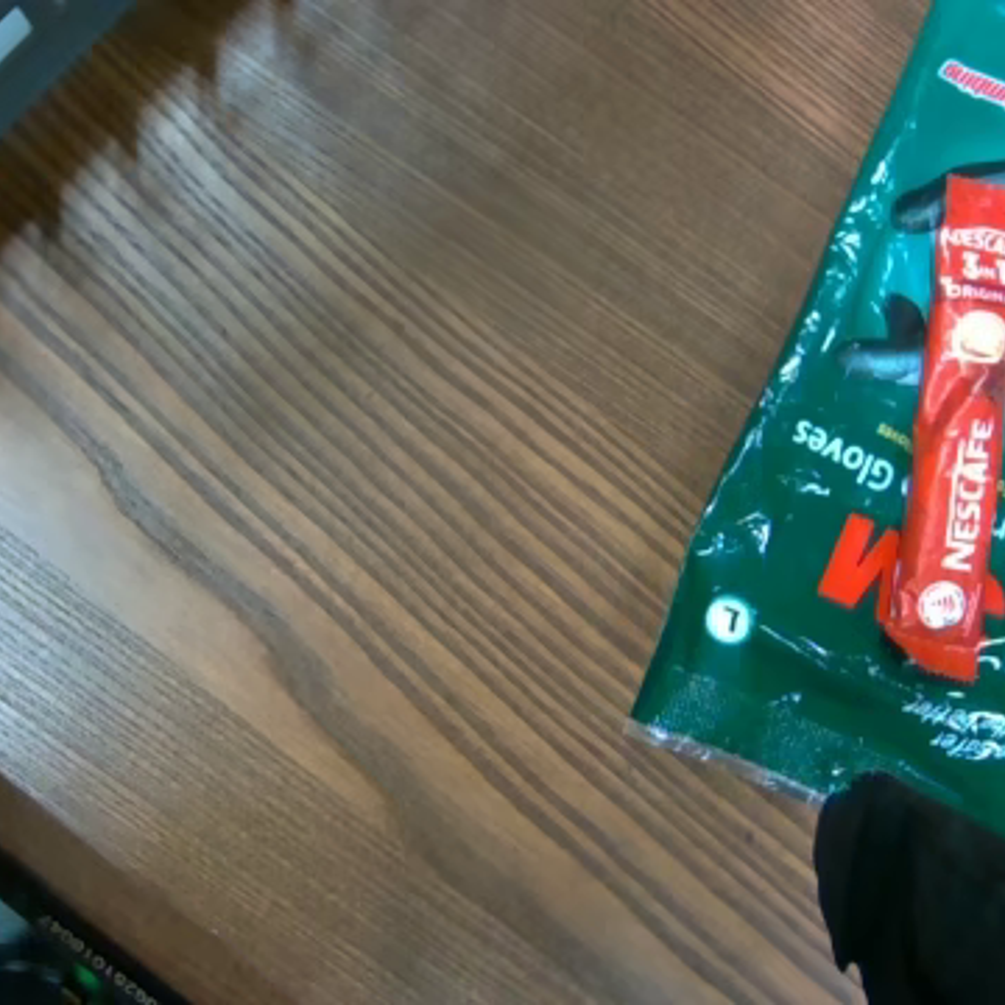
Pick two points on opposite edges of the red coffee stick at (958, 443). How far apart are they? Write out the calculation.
Physical size ~ 15.5 cm
Endpoints: (924, 667), (998, 184)
Apparent size = sqrt((998 - 924)**2 + (667 - 184)**2) = 489 px
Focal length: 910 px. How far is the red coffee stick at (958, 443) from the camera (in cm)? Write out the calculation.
Depth = focal length * physical size / apparent size = 910 * 15.5 / 489 = 28.8 cm
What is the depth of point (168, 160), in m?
0.303
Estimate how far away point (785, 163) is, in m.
0.304
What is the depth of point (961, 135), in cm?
28.9
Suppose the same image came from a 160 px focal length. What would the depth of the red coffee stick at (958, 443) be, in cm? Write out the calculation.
Depth = focal length * physical size / apparent size = 160 * 15.5 / 489 = 5.1 cm
